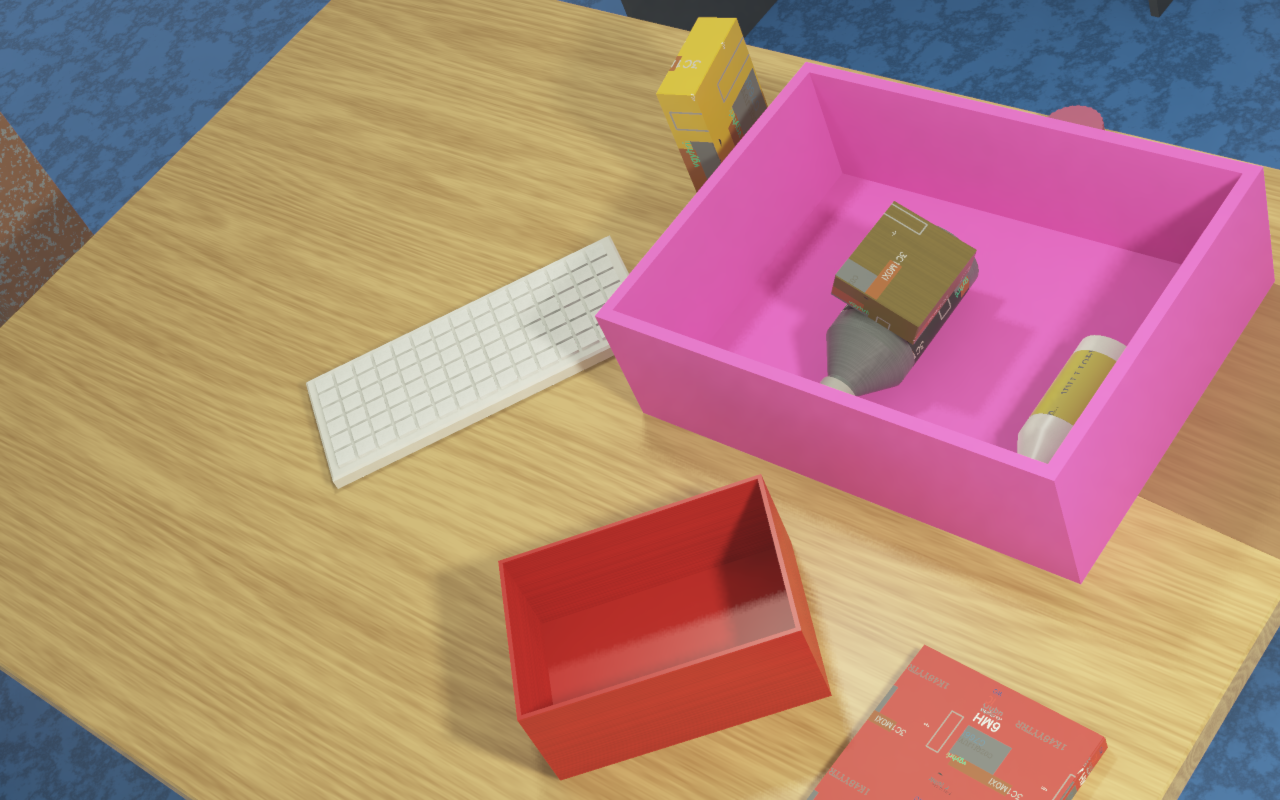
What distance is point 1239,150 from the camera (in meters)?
2.548

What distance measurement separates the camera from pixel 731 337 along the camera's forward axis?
5.033 feet

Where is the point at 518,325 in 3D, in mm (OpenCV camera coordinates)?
(-105, -64, 1605)

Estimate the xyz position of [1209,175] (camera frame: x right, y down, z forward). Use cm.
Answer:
(40.9, -16.1, 133.4)

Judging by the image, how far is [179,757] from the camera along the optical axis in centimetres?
143.9

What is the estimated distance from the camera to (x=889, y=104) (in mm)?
1501

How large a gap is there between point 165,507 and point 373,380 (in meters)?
0.214

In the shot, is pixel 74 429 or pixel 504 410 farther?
pixel 74 429

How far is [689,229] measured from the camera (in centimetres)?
147.3

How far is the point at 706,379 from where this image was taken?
4.577ft

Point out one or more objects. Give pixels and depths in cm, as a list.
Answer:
- bin [656, 622]: 137.2 cm
- box [903, 272]: 139.0 cm

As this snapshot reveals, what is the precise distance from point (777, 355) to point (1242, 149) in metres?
1.302

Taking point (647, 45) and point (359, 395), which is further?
point (647, 45)

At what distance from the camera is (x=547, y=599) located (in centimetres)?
138.5

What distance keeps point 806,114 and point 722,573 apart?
412mm

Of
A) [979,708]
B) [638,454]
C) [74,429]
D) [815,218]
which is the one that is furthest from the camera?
[74,429]

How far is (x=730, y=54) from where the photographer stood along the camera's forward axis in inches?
60.39

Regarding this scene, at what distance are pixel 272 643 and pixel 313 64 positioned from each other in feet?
2.489
